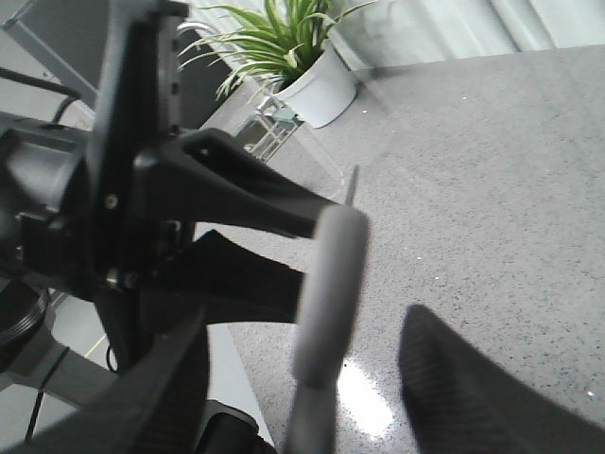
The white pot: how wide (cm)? 15.1 centimetres
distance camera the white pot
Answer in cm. 104.8 centimetres
